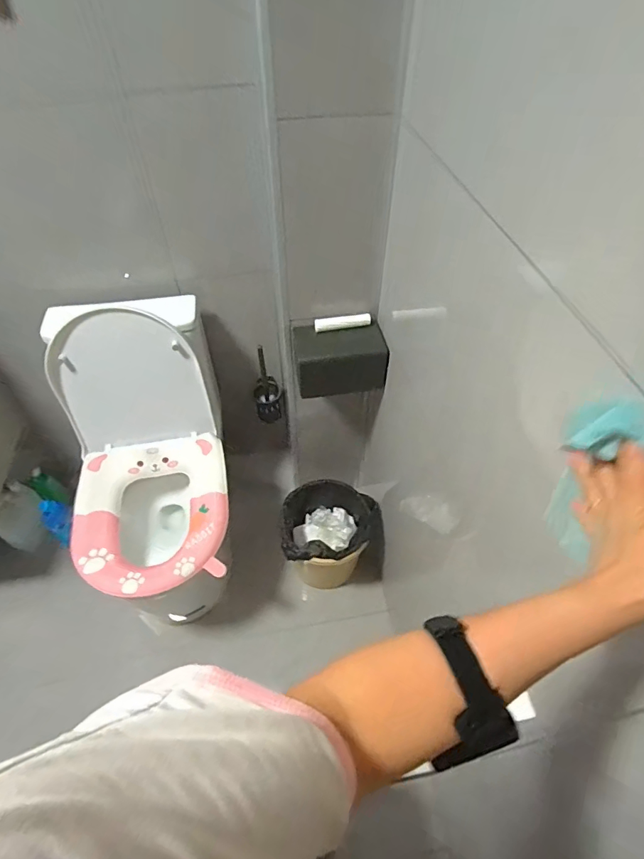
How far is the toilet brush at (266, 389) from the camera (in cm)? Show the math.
Edges: (261, 346), (265, 423)
Physical size across the line of sight ≈ 24.9 cm
Apparent size = √((265 − 261)² + (423 − 346)²) = 77 px
Focal length ≈ 450 px
Depth = focal length × physical size ÷ apparent size = 450 × 24.9 ÷ 77 = 145.5 cm
